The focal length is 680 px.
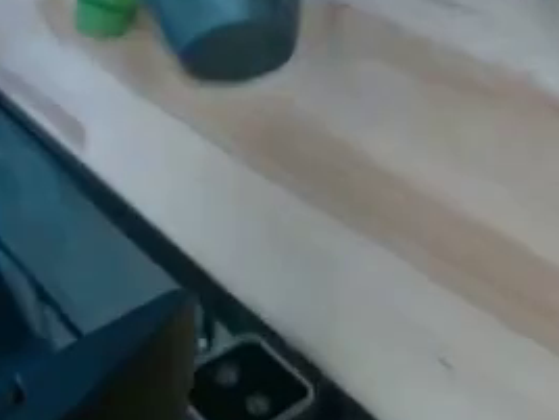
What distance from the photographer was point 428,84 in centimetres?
20.3

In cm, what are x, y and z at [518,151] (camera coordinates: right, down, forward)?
(6.7, -1.6, 18.5)

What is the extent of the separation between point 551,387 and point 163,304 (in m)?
0.139

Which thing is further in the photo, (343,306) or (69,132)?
(69,132)

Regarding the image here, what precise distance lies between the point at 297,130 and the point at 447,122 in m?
0.068

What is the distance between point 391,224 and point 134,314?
14.3 centimetres

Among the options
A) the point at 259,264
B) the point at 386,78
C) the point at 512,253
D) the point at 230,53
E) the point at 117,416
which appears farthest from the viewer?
the point at 259,264

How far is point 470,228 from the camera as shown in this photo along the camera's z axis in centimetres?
20.3

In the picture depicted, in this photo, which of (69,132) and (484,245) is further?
(69,132)

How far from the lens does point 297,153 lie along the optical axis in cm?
25.6

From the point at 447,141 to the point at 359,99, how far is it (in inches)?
1.46

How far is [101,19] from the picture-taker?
0.308 metres

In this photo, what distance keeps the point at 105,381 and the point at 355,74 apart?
0.167 m

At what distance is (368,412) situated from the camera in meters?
0.259

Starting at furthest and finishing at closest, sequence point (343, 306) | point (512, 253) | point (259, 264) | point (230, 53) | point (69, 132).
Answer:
point (69, 132) → point (259, 264) → point (343, 306) → point (512, 253) → point (230, 53)

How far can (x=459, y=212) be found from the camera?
205mm

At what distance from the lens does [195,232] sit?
32.3cm

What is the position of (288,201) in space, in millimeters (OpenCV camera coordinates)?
(4, -3, 267)

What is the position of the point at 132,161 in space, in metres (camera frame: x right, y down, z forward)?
(-0.073, -0.024, 0.353)

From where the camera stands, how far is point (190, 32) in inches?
6.42

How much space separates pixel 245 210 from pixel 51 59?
17.7cm

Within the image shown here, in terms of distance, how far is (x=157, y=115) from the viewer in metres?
0.325
